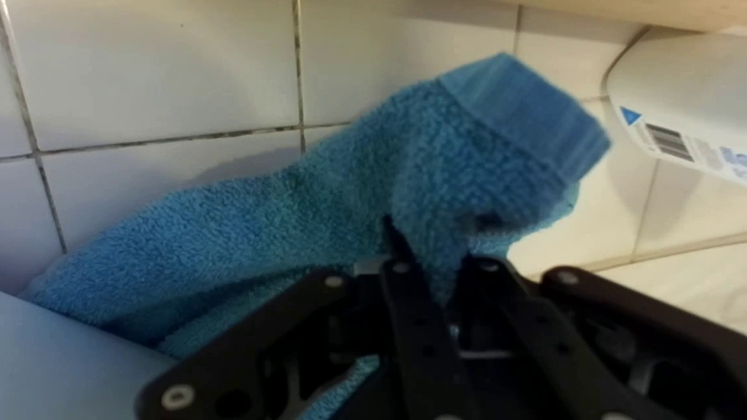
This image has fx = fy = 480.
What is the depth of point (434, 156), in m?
0.142
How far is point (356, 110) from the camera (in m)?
0.233
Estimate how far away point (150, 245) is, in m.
0.206
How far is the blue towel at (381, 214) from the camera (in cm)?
19.0
